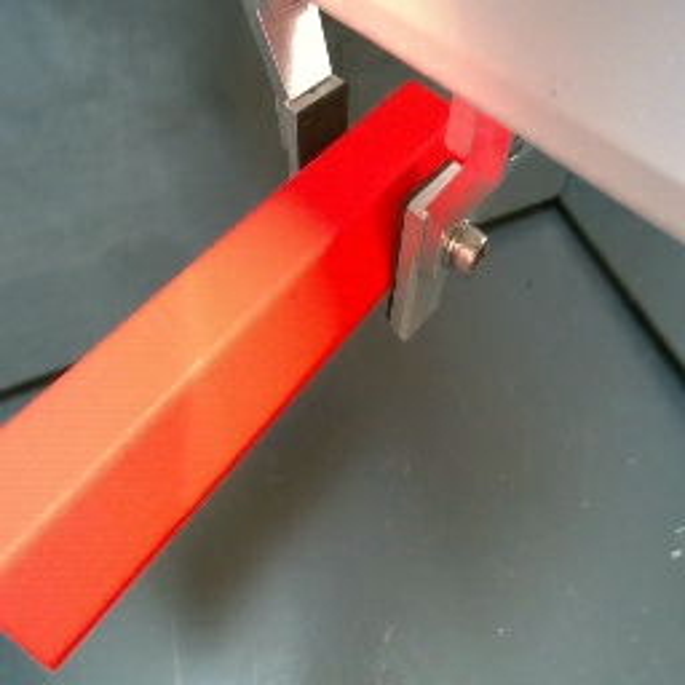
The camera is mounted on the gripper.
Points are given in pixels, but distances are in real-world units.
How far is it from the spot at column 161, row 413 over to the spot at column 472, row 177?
9.2 centimetres.
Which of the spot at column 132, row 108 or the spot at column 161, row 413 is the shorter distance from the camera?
The spot at column 161, row 413.
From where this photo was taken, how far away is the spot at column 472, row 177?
11.5 centimetres.
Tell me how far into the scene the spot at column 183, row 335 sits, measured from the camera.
10.1 centimetres.
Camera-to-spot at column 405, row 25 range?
7.4 centimetres.
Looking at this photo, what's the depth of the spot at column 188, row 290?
10.8 centimetres.
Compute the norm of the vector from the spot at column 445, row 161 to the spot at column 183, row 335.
9.3 centimetres.
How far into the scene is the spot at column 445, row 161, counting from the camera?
13.9 centimetres.
